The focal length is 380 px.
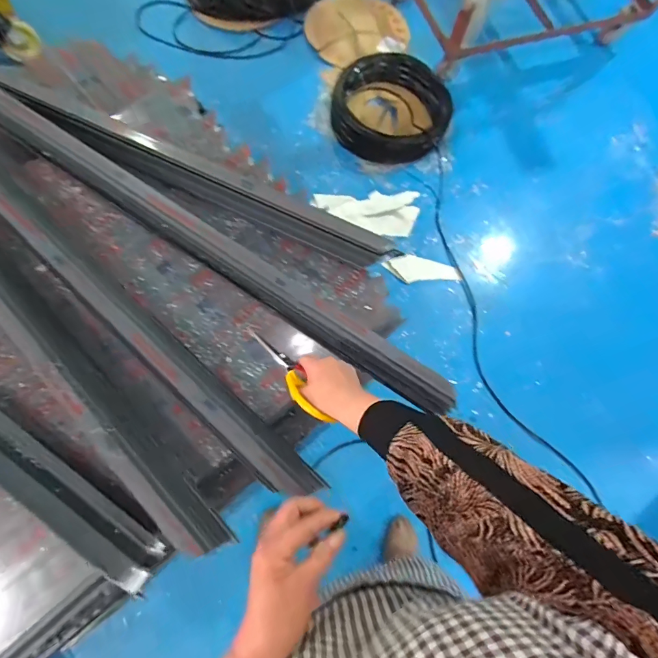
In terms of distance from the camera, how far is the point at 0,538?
572 mm

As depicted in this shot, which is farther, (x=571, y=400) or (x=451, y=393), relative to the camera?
(x=571, y=400)

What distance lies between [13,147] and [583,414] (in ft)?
6.147

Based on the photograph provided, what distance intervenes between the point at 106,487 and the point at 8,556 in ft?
0.563

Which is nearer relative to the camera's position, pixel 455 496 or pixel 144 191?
pixel 455 496

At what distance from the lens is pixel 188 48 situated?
1617mm

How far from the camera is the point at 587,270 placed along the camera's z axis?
1.377m

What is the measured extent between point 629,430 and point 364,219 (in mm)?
1188

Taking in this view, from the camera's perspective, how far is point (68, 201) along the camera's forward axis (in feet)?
2.413

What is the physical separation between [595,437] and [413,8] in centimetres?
190.4

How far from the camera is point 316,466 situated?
1131 mm

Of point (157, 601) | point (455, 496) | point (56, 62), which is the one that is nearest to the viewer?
point (455, 496)

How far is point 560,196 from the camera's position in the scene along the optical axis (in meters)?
1.495

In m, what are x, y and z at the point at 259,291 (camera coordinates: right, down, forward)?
(-0.123, -0.066, 0.672)

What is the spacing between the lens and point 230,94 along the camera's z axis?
1627 mm

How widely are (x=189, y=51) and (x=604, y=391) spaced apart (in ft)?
7.037

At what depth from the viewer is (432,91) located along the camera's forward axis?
5.008ft

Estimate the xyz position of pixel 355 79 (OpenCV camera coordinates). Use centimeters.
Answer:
(10.5, -99.1, 150.4)

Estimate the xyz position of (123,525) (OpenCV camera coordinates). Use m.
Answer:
(-0.298, 0.284, 0.551)

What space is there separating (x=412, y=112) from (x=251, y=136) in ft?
2.193

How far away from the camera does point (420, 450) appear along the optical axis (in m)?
0.390

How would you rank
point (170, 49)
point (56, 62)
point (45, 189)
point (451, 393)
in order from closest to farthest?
1. point (451, 393)
2. point (45, 189)
3. point (56, 62)
4. point (170, 49)
